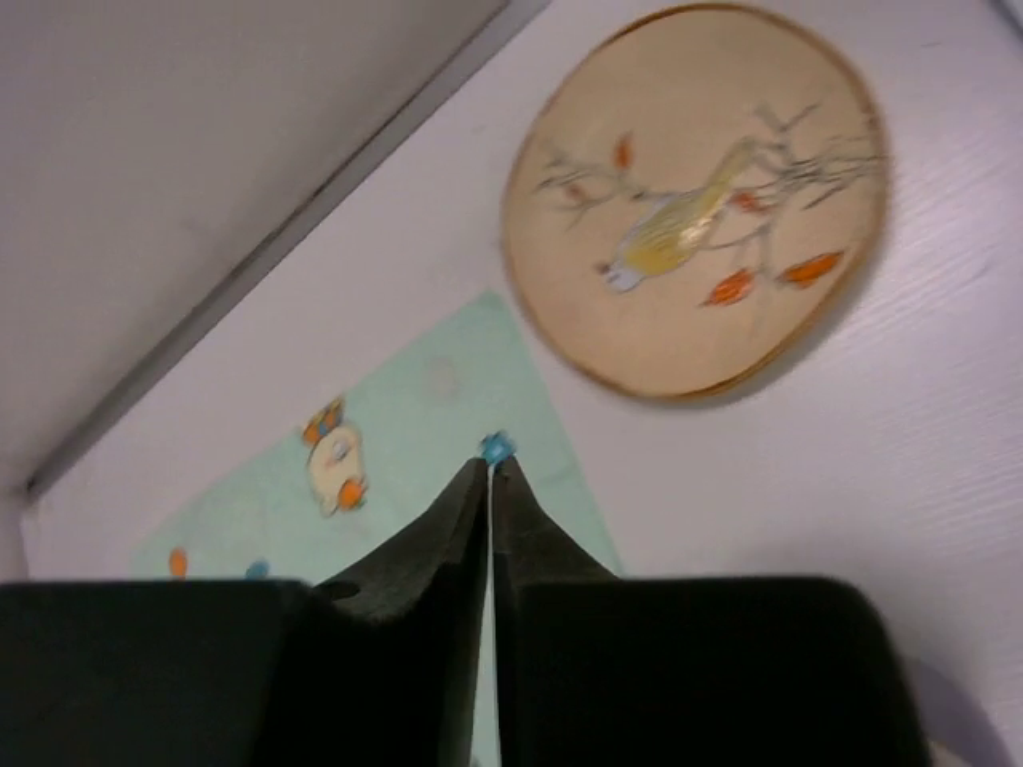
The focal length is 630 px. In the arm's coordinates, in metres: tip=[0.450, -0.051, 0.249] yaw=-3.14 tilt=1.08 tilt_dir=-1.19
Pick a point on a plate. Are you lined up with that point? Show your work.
Plate: pixel (697, 190)
Going straight down, the gripper lands at: (744, 451)
Error right in the image ≈ -0.014 m
Error up in the image ≈ 0.137 m
Image right, in the arm's axes = (cos(yaw), sin(yaw)) = (cos(-3.14), sin(-3.14)) = (-1.000, -0.002)
Image up, in the arm's axes = (-sin(yaw), cos(yaw)) = (0.002, -1.000)
Move = error right · image right + error up · image up = -0.014 · (-1.000, -0.002) + 0.137 · (0.002, -1.000) = (0.014, -0.137) m
New position = tip + move = (0.450, -0.051) + (0.014, -0.137) = (0.464, -0.188) m
Distance to move = √(0.014² + (-0.137)²) = 0.138 m
Lined up (within 0.02 m)? 0.138 ≥ 0.02, so no
